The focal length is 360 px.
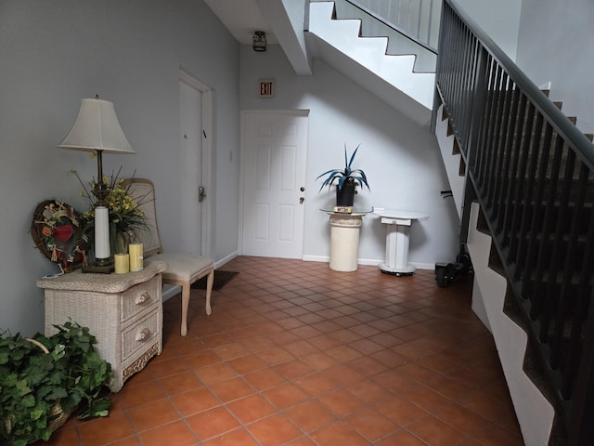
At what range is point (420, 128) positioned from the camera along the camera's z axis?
4.52 meters

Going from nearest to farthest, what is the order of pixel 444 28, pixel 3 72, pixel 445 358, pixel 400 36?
pixel 3 72
pixel 445 358
pixel 444 28
pixel 400 36

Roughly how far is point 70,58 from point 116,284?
4.23 ft

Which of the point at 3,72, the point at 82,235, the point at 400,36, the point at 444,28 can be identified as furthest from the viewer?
the point at 400,36

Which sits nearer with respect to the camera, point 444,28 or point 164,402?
point 164,402

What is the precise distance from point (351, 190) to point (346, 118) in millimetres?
1001

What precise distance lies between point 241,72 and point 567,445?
15.8 ft

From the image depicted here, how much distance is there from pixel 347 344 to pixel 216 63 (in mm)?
3249

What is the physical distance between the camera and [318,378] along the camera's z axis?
2080 millimetres

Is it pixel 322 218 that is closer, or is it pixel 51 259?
pixel 51 259

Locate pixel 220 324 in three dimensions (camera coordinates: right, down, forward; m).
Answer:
(-0.58, 0.77, 2.75)

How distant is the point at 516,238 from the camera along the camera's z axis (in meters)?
1.66

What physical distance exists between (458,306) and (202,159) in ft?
10.0

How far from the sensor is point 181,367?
2.14 m

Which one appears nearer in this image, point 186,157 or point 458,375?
point 458,375

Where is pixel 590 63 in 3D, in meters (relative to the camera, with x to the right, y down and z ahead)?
(2.40, -1.30, 2.96)

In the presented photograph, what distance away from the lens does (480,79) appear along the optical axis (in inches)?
86.6

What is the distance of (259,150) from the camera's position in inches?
195

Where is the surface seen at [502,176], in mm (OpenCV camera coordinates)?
(1026, -234, 1807)

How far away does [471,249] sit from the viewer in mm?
2188

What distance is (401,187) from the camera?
4664 millimetres

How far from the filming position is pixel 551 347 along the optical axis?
1.30 metres

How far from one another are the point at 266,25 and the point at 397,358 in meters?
3.71
